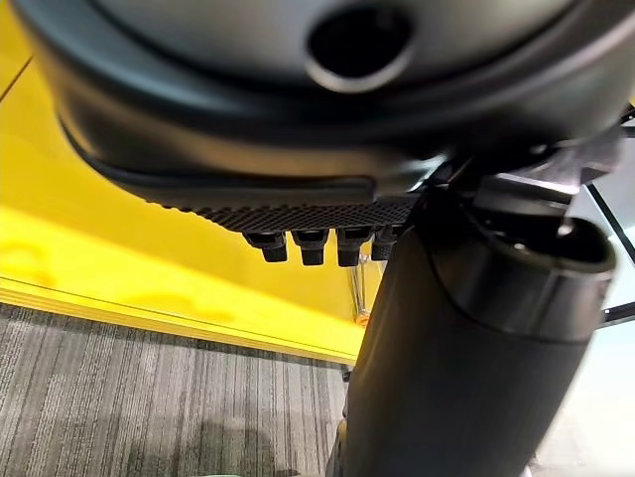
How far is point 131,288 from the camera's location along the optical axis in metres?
0.38

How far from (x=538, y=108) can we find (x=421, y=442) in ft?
0.23

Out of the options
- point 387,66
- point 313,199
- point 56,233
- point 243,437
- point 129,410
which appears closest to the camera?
point 387,66

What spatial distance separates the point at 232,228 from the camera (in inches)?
3.49

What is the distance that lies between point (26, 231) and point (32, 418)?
0.24 metres

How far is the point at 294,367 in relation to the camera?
748mm

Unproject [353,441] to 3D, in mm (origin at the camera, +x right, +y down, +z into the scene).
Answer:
(6, 49, 77)

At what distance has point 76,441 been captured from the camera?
15.48 inches

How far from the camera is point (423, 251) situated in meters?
0.06

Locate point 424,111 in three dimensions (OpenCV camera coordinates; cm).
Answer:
(1.6, -2.4, 5.2)

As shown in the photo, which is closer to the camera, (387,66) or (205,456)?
(387,66)

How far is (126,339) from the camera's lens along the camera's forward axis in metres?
0.48

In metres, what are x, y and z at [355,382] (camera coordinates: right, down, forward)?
(0.007, 0.034, 0.080)

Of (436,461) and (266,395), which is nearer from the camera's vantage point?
(436,461)

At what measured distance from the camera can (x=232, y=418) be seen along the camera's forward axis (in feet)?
1.92

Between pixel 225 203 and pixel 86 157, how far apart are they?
0.090 feet

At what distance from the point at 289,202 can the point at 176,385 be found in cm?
55.8

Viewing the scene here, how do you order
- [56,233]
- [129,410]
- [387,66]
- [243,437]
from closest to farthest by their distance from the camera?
[387,66] → [56,233] → [129,410] → [243,437]

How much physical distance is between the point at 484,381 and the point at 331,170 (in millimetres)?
52

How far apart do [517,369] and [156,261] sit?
1.452 feet

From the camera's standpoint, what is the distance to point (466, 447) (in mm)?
65

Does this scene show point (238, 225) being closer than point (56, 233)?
Yes

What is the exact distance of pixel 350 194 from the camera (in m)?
0.07
